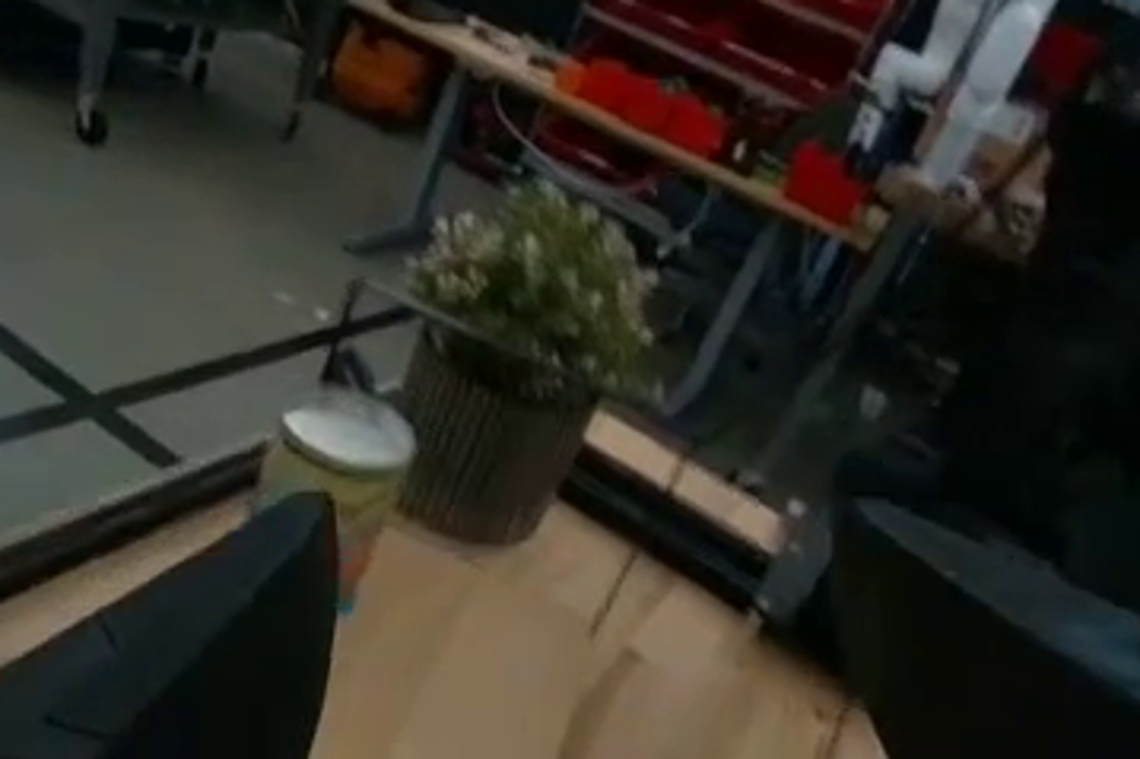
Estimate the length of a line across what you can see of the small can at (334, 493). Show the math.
Physical size ≈ 6.3 cm
Opposite edges: (265, 464), (388, 516)
Apparent size = √((388 − 265)² + (516 − 464)²) = 134 px
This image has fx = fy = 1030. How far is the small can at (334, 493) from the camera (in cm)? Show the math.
Distance = focal length × physical size / apparent size = 1030 × 6.3 / 134 = 48.4 cm
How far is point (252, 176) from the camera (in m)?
3.796
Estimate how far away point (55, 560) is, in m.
0.539
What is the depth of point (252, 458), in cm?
66.4
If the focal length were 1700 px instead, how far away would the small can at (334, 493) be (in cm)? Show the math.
Distance = focal length × physical size / apparent size = 1700 × 6.3 / 134 = 79.9 cm
